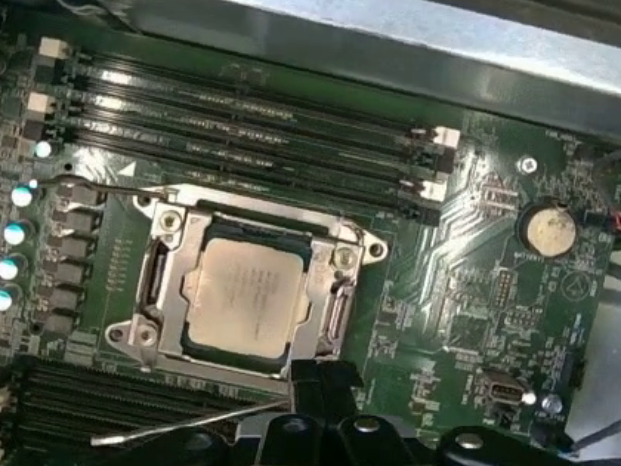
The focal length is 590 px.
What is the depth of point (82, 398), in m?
0.236
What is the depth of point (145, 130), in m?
0.232
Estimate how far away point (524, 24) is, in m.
0.084
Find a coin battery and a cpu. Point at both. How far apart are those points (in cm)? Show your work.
Coin battery: at (544, 227), depth ≈ 23.5 cm
Cpu: at (244, 293), depth ≈ 23.0 cm
Gap in the image plane ≈ 12.3 cm
Depth gap = 23.5 - 23.0 = 0.5 cm
Straight-line distance = sqrt(gap in the image plane^2 + depth gap^2) = sqrt(12.3^2 + 0.5^2) = 12.3 cm
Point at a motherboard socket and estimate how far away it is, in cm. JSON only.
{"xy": [154, 278], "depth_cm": 23.2}
